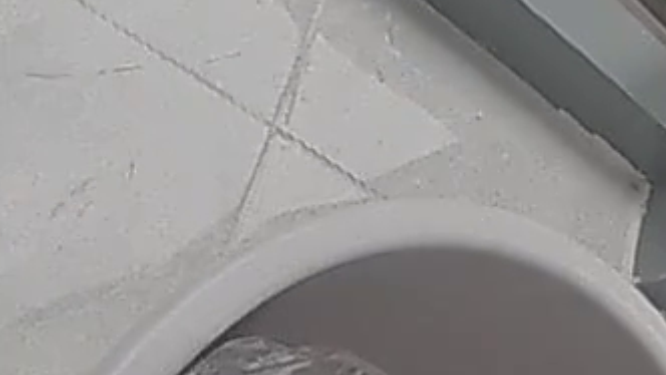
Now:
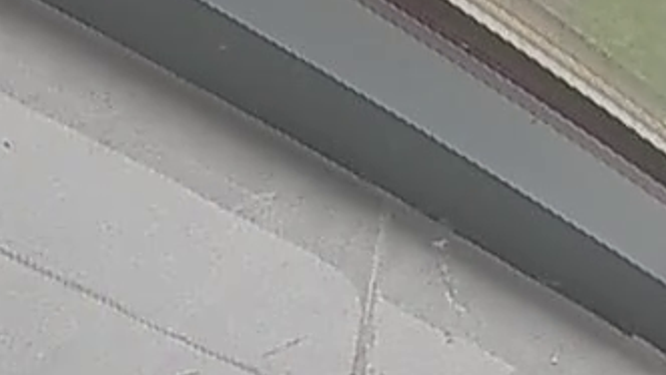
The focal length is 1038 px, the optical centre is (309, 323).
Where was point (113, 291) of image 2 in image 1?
out of view
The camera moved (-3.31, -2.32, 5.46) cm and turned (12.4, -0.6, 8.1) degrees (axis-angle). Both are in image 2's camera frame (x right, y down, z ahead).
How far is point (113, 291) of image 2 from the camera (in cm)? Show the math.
Match in image 1: out of view, so can't triangulate
Depth by eye ≈ 39.7 cm
